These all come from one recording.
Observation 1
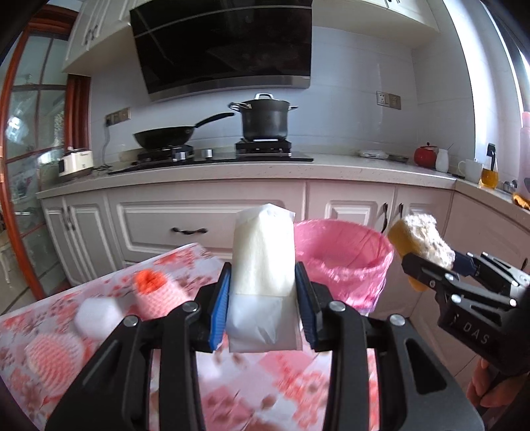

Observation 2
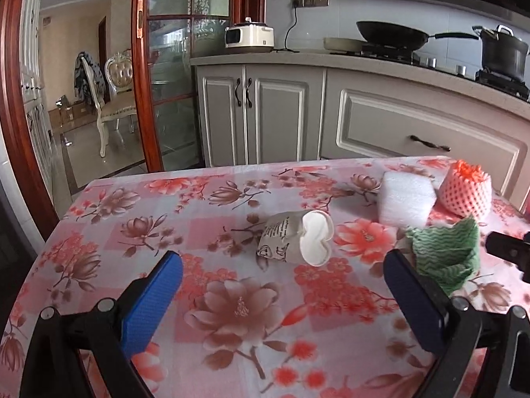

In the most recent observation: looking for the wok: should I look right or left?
right

